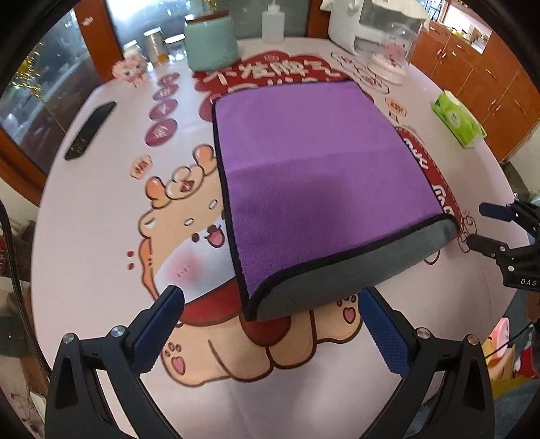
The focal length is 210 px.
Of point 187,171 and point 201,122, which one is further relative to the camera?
point 201,122

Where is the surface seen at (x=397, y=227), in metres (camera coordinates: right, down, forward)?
(0.149, -0.001, 0.209)

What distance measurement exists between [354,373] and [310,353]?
0.055 metres

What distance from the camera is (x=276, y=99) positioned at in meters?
0.284

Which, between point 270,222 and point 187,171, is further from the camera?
point 187,171

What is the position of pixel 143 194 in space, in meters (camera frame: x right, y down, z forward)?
(-0.156, -0.043, 0.223)

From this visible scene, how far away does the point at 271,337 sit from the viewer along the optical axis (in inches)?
6.79

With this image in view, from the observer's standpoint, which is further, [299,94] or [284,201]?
[299,94]

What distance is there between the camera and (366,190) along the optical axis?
0.226m

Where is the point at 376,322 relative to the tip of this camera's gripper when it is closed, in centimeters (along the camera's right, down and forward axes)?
(5.4, 1.2, -4.5)

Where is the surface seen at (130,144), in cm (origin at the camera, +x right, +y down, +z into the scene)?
(-21.8, -13.3, 25.6)

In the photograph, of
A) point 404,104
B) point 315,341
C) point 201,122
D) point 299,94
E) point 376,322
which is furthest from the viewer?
point 404,104

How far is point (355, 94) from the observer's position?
0.998 feet

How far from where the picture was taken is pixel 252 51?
1.248ft

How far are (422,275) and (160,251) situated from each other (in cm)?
29.9

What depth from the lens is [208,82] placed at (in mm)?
315

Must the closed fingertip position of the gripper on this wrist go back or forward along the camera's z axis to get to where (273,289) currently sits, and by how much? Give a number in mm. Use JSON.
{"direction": "forward", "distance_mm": 35}

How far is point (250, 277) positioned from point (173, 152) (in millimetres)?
195

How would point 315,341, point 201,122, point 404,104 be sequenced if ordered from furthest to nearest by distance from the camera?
point 404,104 → point 201,122 → point 315,341

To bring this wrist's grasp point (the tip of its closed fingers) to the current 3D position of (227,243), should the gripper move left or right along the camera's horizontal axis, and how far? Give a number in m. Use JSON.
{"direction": "left", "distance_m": 0.041}

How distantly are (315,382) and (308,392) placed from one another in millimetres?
13

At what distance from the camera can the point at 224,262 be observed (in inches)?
7.75

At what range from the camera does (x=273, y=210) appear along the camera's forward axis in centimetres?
21.3

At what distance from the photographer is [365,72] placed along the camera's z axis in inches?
14.42

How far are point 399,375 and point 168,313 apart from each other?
9.33 inches

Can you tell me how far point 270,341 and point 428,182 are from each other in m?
0.306

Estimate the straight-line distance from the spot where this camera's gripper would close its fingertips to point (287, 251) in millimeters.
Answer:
71
